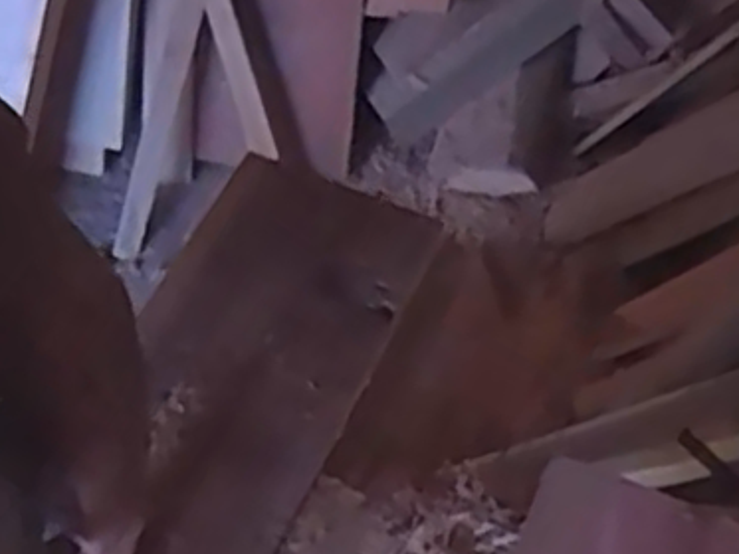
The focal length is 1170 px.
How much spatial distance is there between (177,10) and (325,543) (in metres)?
0.915

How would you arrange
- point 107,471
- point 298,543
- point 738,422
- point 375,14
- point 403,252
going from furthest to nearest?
point 375,14 > point 738,422 > point 403,252 > point 298,543 > point 107,471

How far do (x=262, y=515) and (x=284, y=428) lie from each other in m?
0.043

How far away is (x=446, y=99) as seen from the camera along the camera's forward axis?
1.337 metres

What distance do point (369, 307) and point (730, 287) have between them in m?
0.654

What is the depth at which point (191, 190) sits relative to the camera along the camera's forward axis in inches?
55.13

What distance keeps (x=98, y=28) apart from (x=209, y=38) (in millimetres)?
132

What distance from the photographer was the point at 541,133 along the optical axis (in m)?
1.405

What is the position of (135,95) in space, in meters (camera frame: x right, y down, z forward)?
(-0.275, -0.213, 1.371)

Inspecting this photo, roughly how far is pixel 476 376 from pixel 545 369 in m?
0.087

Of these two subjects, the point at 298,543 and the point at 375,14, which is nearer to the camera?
the point at 298,543

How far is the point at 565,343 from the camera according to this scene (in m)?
1.285

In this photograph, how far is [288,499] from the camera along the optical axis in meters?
0.528

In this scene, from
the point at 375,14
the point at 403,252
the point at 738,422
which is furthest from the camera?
the point at 375,14

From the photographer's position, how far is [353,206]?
605 mm

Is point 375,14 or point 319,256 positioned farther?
point 375,14

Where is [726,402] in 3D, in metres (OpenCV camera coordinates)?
(0.219, 0.077, 0.726)

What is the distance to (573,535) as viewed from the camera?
23.64 inches

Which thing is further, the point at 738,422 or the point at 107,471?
the point at 738,422

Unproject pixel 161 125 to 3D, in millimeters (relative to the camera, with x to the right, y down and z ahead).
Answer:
(-246, -179, 1381)

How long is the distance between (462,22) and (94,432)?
96.6 cm

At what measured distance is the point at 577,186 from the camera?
135.5 cm

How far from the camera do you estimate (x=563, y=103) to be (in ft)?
4.568
